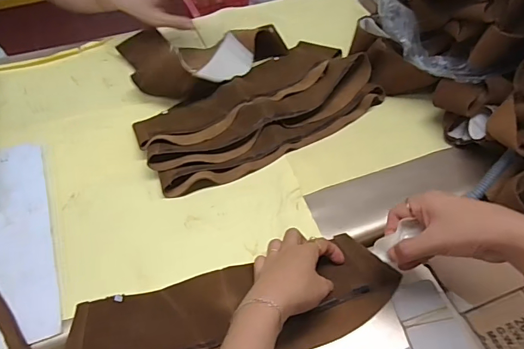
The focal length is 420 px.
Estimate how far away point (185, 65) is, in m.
0.645
